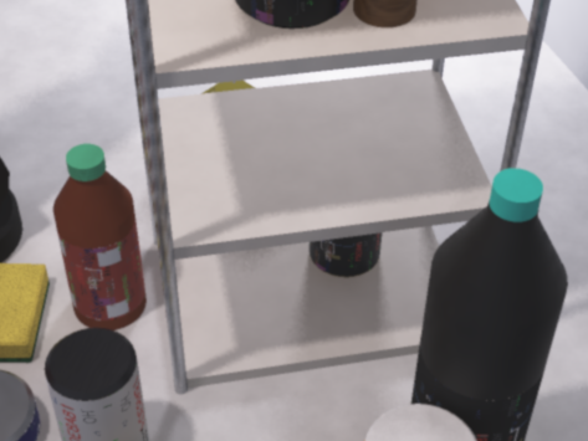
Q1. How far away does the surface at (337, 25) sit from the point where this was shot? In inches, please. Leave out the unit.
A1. 28.6

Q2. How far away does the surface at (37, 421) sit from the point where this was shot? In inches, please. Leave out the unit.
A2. 34.6

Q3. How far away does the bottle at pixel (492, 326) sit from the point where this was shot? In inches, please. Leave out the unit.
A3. 26.5

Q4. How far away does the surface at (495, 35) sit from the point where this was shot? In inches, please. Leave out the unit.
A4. 28.3

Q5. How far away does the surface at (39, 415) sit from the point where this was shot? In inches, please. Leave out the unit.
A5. 35.1

